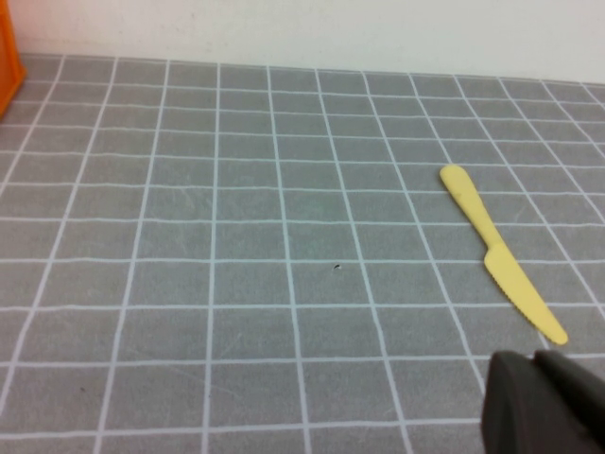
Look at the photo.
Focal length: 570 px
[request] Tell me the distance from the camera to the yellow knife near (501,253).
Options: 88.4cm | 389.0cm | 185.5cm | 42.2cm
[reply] 42.2cm
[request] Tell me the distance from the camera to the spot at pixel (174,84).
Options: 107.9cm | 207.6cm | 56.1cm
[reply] 56.1cm
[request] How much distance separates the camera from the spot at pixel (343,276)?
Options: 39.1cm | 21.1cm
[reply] 39.1cm
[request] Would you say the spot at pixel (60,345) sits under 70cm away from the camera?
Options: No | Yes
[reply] Yes
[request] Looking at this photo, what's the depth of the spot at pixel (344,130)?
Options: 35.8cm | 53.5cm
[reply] 53.5cm
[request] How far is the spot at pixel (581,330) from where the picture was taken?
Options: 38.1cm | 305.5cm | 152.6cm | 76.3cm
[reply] 38.1cm
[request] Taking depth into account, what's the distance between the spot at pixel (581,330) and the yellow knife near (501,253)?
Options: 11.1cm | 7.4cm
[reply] 7.4cm
